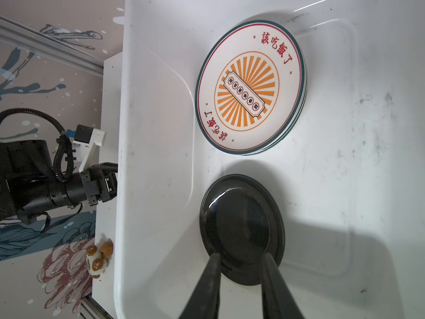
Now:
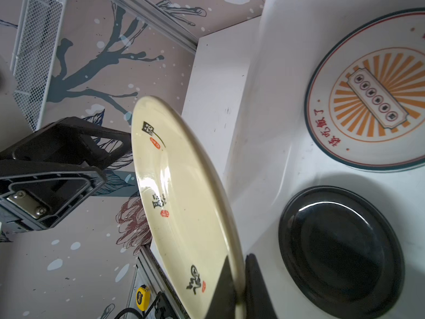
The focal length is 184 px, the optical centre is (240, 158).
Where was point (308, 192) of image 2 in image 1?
[214, 185]
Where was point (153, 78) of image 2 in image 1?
[56, 110]
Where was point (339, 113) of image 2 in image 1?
[223, 112]
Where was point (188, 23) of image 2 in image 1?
[86, 47]
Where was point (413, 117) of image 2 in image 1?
[268, 104]
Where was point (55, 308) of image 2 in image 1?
out of view
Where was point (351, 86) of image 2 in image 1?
[227, 88]
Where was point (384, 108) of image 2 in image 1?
[250, 101]
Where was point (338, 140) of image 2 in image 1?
[226, 134]
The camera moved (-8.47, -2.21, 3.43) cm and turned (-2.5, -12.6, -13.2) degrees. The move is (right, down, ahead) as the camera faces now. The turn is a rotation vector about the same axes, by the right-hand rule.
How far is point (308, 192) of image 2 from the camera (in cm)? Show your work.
Match in image 1: (214, 185)
Lens distortion: small
Corrected for the turn = (214, 185) rotated by (2.5, 12.6, 13.2) degrees = (250, 175)
Parallax in x = 250 - 308 = -58 px
Pixels from centre = 250 - 240 = 10 px
Depth = (focal length * move right - pixels from centre * move ahead) / parallax = (184 * (-8.47) - 10 * 3.43) / (-58) = (-1558.48 - 34.3) / (-58) = -1592.78 / (-58) = 27.5 cm
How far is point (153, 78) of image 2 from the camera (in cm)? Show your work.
Match in image 1: (56, 110)
Lens distortion: small, but non-square pixels can throw off triangulation
Estimated depth ~ 60.7 cm
